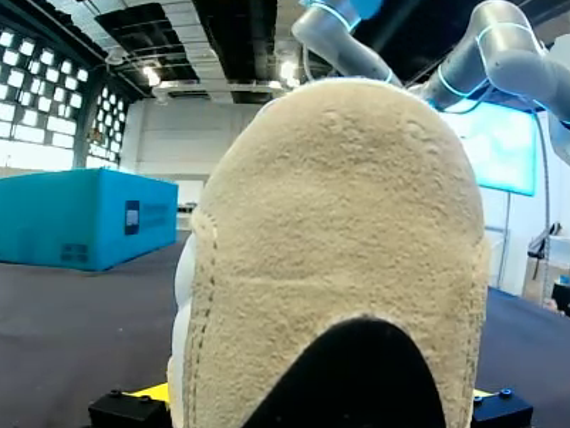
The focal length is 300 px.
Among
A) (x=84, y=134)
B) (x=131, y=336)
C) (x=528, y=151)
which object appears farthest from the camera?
(x=84, y=134)

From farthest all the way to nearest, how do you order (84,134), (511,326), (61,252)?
(84,134), (61,252), (511,326)

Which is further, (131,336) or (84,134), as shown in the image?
(84,134)

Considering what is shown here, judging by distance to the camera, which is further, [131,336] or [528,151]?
[528,151]

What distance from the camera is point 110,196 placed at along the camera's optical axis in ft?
1.22

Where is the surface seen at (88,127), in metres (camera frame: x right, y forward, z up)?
(-4.117, 5.183, 1.990)

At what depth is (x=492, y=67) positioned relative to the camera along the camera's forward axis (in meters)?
0.38

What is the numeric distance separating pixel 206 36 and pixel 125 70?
7.237ft

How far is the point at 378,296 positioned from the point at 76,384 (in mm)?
164

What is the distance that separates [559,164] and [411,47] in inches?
138.91

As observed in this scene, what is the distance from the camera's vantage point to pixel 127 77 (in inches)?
223.74

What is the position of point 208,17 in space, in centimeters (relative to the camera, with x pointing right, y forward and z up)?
(-138.5, 431.2, 346.2)

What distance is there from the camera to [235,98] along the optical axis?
6.69 metres

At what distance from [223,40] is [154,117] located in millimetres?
2427

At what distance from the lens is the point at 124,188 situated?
16.31 inches

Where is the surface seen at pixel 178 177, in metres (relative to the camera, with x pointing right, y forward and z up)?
(-2.346, 6.340, 0.868)

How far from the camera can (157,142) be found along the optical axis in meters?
6.30

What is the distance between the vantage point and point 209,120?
651.2cm

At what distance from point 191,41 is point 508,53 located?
5.60 meters

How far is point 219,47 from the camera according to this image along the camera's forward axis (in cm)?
530.1

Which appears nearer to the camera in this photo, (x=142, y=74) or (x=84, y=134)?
(x=84, y=134)

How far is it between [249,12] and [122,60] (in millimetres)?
2713

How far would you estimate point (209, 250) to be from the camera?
2.28 inches
